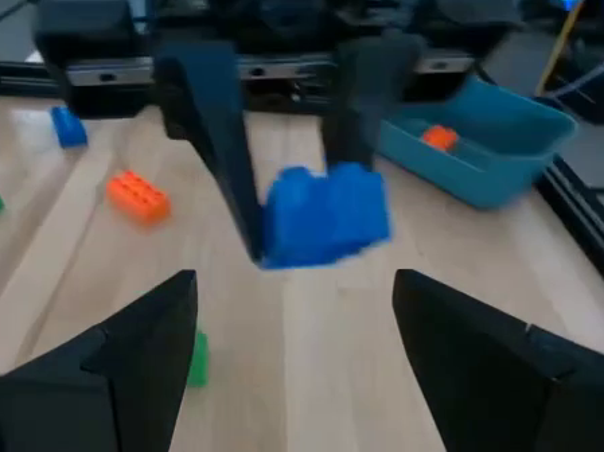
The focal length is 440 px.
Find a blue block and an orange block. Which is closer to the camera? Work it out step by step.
Blue block: at (324, 210), depth ≈ 13.2 cm
Orange block: at (141, 202), depth ≈ 41.5 cm
Compare the depths: 13.2 < 41.5
Closer to the camera: blue block
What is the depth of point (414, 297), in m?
0.093
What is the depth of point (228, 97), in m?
0.154
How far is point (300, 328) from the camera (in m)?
0.343
